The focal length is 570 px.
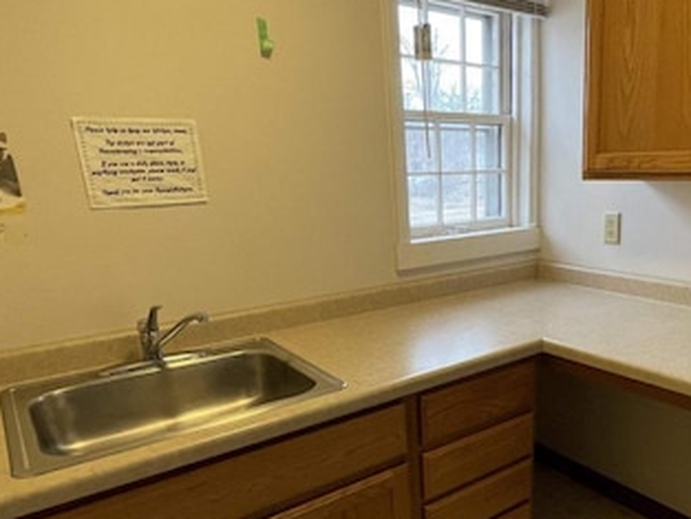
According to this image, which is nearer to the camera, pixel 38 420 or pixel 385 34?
pixel 38 420

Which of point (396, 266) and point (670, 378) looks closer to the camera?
point (670, 378)

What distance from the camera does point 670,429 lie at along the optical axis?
182 cm

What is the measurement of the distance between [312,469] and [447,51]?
5.20 feet

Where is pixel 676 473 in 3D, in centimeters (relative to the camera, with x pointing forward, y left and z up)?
(180, -122, -79)

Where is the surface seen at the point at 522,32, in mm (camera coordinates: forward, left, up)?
(2277, -717, 881)

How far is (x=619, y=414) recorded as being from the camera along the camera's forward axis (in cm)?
202

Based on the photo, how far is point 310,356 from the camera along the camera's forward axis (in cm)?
163

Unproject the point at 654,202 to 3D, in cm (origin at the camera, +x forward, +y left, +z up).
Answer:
(188, -110, 21)

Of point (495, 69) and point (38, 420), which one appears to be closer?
point (38, 420)

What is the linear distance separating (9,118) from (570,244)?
1.79 m

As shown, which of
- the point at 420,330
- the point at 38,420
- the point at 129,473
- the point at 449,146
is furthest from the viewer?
the point at 449,146

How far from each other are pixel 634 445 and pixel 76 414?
1.84 metres

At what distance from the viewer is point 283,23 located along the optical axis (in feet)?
6.11

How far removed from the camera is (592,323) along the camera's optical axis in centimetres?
168

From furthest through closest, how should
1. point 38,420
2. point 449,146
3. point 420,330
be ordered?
point 449,146
point 420,330
point 38,420

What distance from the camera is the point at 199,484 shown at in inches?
46.6

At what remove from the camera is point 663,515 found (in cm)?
186

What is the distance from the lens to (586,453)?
2.19m

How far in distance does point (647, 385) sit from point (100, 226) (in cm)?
147

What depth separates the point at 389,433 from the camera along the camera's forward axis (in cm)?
138

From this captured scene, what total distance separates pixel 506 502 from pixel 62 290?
1347mm

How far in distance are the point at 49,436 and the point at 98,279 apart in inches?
16.4
